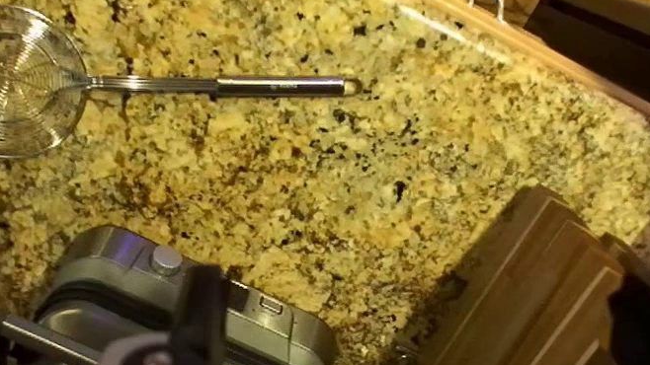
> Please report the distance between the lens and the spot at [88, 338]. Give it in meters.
0.630 meters
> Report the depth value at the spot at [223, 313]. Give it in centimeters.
14.5 centimeters
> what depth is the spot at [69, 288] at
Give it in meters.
0.667 meters
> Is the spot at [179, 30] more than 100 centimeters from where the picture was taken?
No
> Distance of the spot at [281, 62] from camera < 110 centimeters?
Yes
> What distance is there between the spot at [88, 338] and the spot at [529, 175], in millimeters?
448 millimeters
